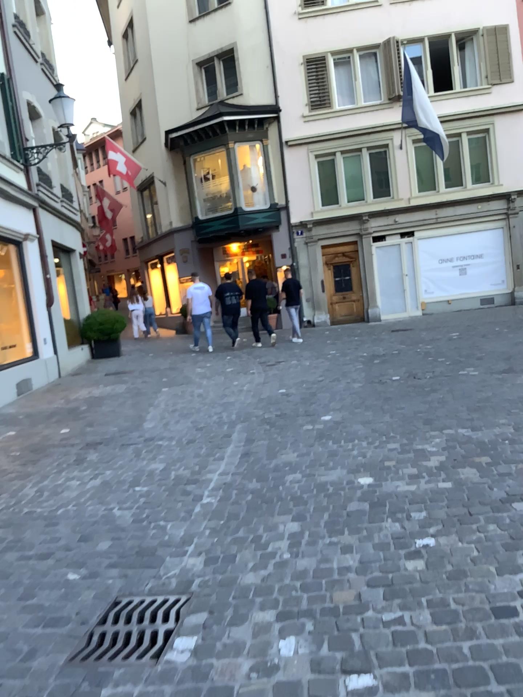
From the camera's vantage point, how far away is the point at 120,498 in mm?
3824

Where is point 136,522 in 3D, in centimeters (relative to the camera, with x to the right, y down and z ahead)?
(-72, 106, 340)

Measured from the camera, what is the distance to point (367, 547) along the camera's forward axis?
8.85 ft

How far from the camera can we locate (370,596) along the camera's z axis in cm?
230

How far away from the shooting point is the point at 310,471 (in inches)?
154

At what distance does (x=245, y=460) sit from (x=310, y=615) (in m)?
2.18

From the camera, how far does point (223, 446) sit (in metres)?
4.84

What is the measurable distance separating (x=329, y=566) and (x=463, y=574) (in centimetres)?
56

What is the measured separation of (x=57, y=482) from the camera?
4.29 metres

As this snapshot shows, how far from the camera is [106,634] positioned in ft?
7.70

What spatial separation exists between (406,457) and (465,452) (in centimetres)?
39

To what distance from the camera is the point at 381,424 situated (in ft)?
15.8

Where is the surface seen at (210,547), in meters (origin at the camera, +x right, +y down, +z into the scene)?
(-0.26, 1.05, 2.96)

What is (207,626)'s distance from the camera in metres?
2.28

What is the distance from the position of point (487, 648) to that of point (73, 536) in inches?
90.1

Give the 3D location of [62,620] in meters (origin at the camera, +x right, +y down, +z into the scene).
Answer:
(-0.83, 1.18, 2.45)
